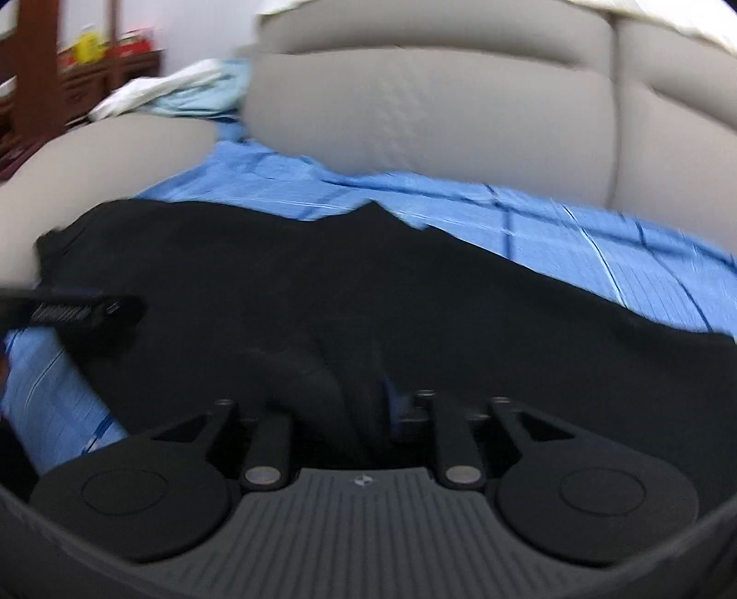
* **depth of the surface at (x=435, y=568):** 3.5cm.
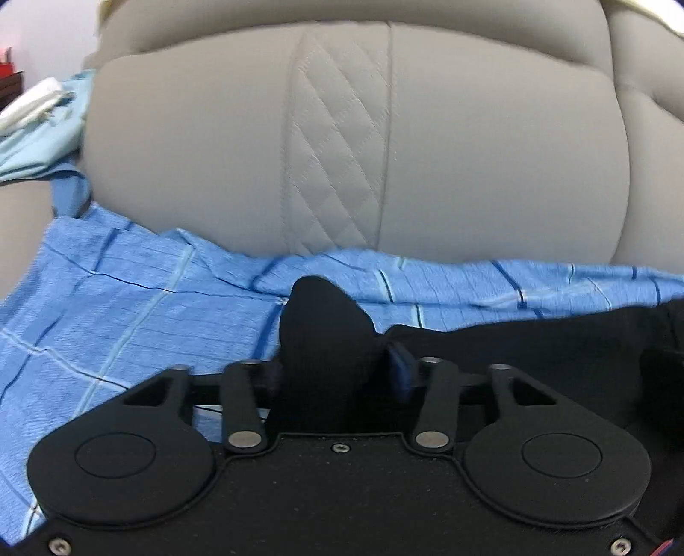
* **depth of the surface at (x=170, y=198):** 28.1cm.
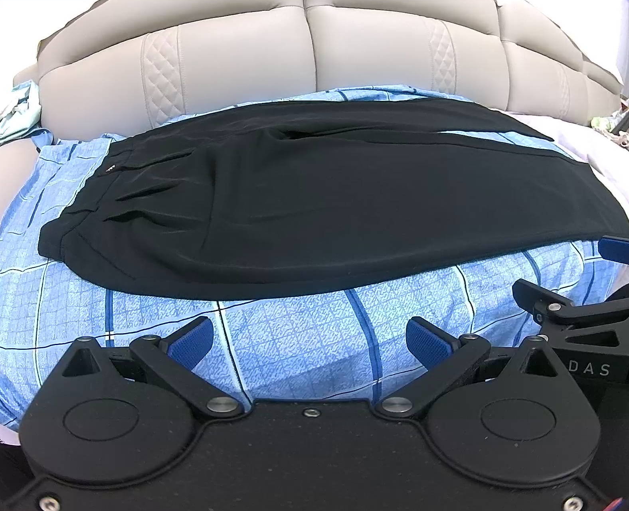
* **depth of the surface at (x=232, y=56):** 51.9cm.
